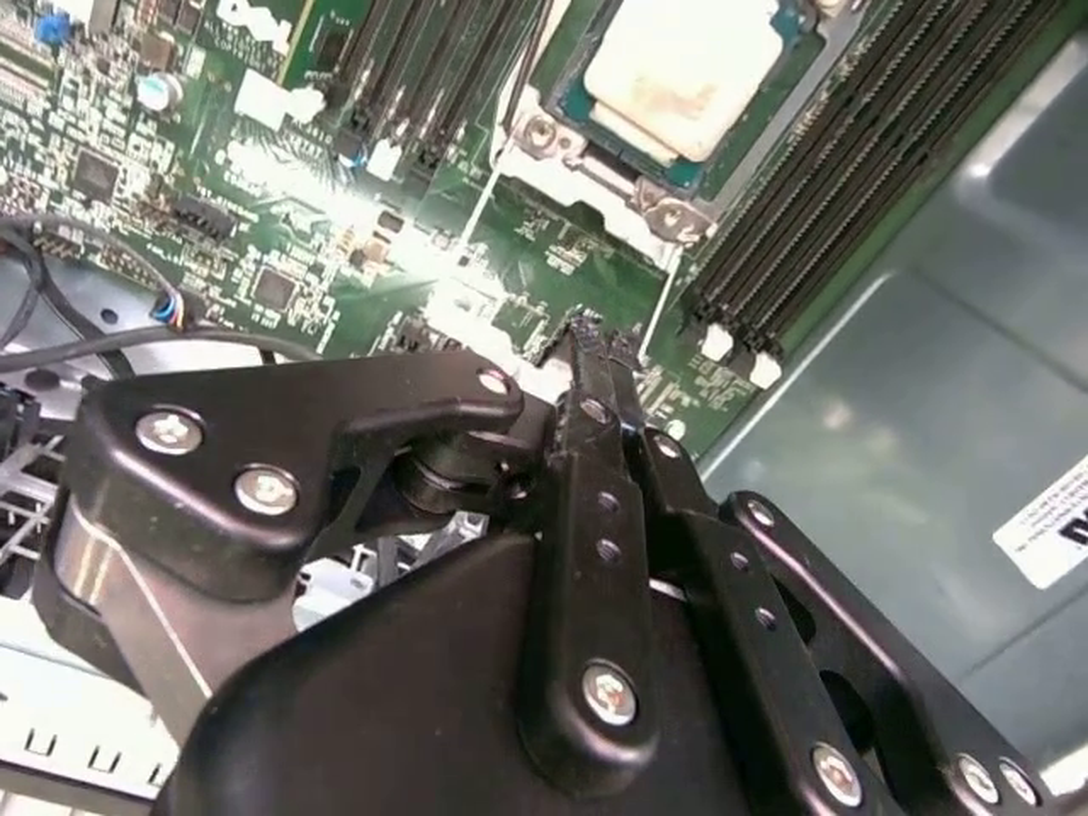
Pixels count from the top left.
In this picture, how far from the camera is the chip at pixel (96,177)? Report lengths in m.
I'd say 0.198 meters.
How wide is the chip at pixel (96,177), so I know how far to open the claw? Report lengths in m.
Approximately 0.012 meters.
